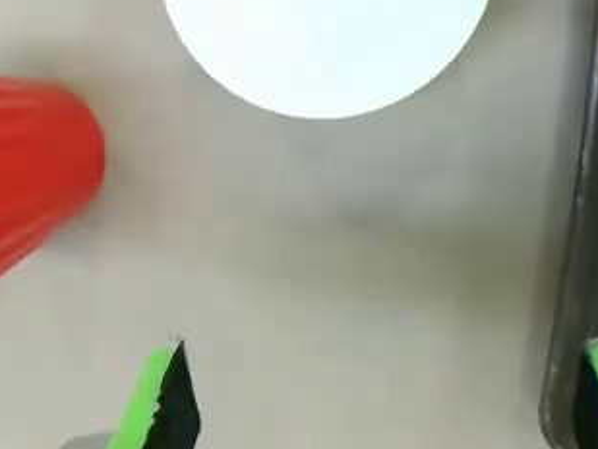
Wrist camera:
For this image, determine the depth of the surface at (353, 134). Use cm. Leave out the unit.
27.2
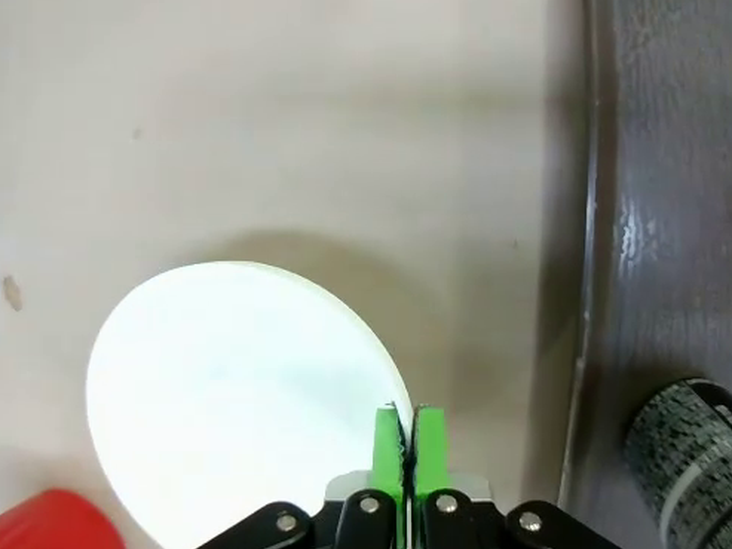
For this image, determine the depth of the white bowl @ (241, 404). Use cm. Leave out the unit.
18.8
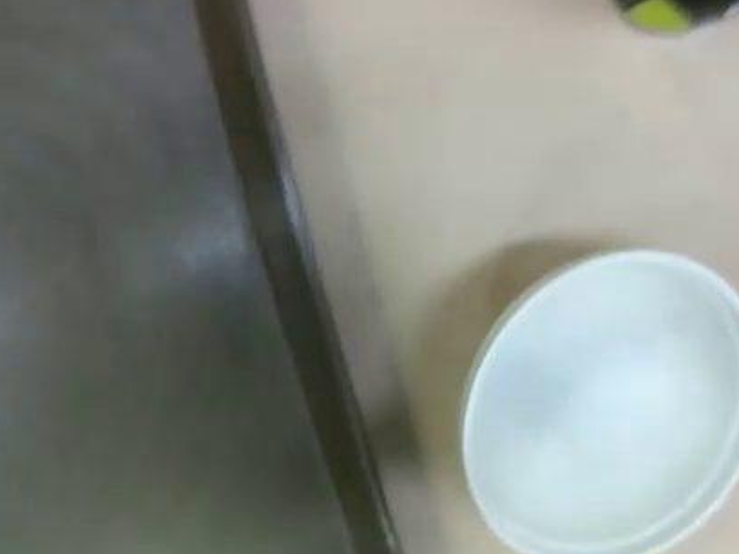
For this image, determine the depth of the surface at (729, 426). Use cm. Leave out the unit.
25.4
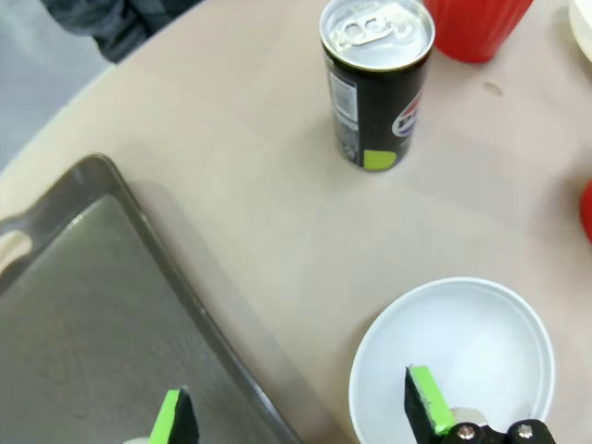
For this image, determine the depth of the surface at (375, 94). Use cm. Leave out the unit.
18.4
